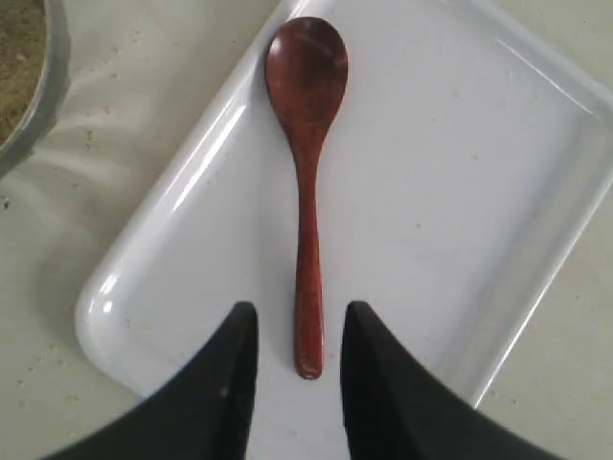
camera depth of the spot at pixel column 532, row 21:
25.5 cm
depth of the spot at pixel column 332, row 335:
24.4 cm
the spot at pixel column 58, row 271 depth (from camera):
23.2 cm
depth reading for the spot at pixel column 606, row 110:
25.6 cm
the spot at pixel column 414, row 112 camera depth:
24.9 cm
camera range to the spot at pixel column 279, row 155:
24.2 cm
